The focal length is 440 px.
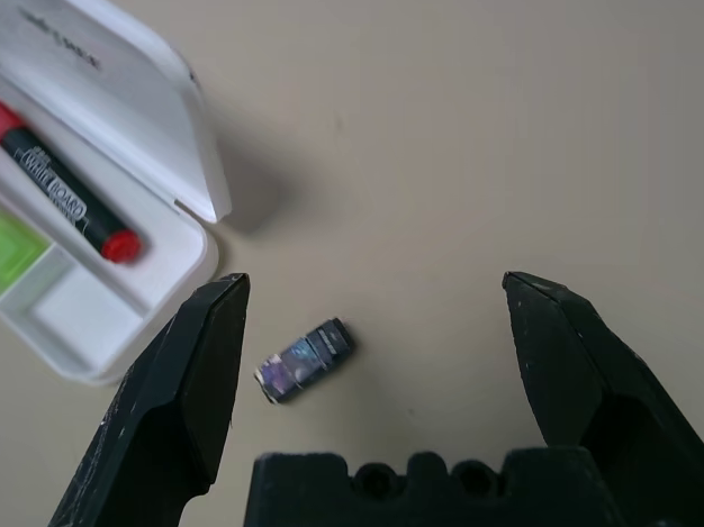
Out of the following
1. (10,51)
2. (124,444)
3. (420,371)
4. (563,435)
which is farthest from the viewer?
(10,51)

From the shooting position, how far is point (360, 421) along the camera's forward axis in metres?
0.184

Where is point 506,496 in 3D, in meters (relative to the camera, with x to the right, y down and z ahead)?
(0.020, 0.030, 0.057)

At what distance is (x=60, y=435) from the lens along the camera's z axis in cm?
18.3

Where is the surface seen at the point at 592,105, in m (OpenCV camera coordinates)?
(0.124, -0.082, 0.229)

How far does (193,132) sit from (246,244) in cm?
7.4

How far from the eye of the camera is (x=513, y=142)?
22.3 cm

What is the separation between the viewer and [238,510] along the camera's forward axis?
0.173 m

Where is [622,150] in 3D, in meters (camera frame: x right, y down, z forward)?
(0.134, -0.056, 0.220)

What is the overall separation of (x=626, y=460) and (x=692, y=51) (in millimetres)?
255

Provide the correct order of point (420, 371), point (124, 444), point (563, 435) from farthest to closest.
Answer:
point (420, 371), point (563, 435), point (124, 444)

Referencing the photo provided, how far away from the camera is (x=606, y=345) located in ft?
0.282

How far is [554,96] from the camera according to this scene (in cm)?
23.1

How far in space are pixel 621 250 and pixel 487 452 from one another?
11.0 centimetres

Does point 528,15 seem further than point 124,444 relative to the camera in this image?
Yes

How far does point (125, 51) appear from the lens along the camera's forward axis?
14.9cm

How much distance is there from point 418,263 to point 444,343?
0.038 meters

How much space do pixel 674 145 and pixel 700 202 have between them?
0.032 meters

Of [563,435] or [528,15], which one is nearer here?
[563,435]

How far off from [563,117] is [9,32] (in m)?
0.278

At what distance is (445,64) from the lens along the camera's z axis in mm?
240

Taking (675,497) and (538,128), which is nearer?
(675,497)

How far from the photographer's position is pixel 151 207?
0.212 meters
